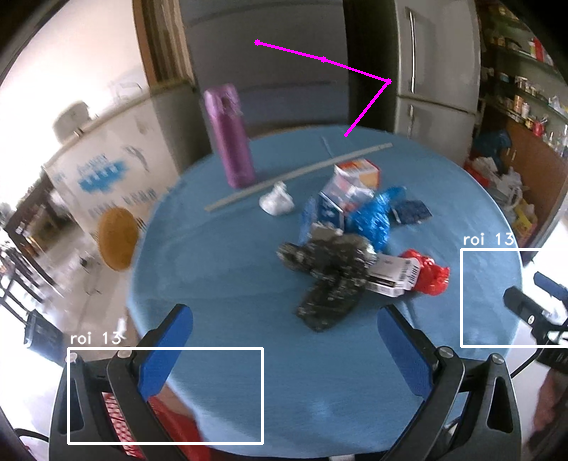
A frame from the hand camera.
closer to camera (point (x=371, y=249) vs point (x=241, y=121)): Point (x=371, y=249)
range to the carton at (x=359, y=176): 39 centimeters
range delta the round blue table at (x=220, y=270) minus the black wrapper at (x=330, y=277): 8 centimeters
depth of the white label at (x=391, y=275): 23 centimeters
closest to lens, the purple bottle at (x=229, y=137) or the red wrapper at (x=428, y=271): The red wrapper
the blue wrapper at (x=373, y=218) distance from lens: 29 centimeters
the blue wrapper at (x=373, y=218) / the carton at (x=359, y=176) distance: 14 centimeters
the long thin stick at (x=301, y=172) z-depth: 50 centimeters
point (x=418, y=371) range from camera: 6 centimeters
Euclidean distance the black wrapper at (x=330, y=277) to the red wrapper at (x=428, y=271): 12 centimeters
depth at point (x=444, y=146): 79 centimeters
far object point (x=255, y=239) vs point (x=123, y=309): Point (x=123, y=309)
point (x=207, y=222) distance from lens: 40 centimeters
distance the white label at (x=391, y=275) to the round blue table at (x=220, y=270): 24 centimeters
